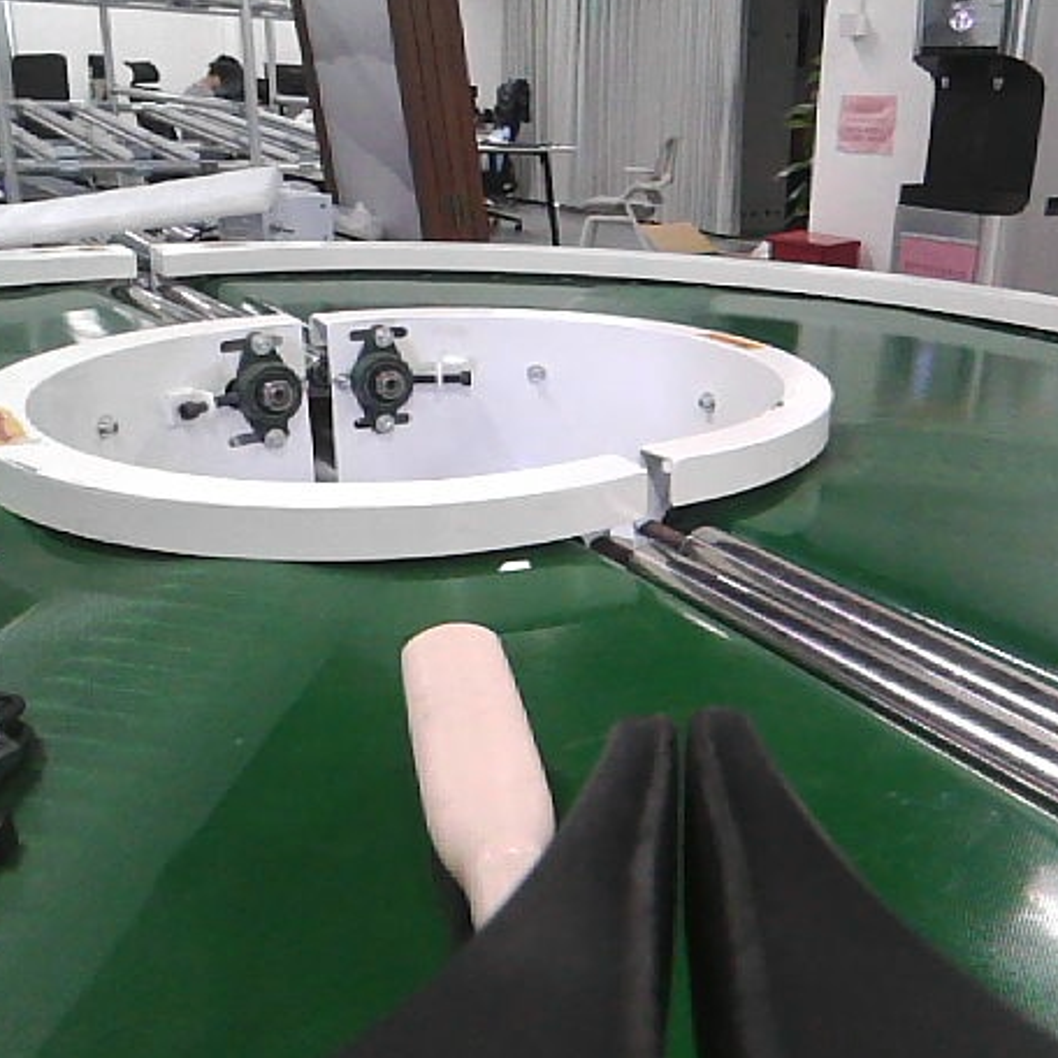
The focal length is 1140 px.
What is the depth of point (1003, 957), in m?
0.37
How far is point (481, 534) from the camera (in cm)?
64.9
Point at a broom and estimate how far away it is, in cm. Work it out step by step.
Position in the image: (479, 757)
Edges: (419, 786), (538, 756)
Size in pixels = √((538 − 419)² + (786 − 756)²) = 123 px
True size ≈ 3.8 cm
Depth = focal length × true size ÷ size in pixels = 1140 × 3.8 ÷ 123 = 35.2 cm
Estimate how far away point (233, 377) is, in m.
1.04
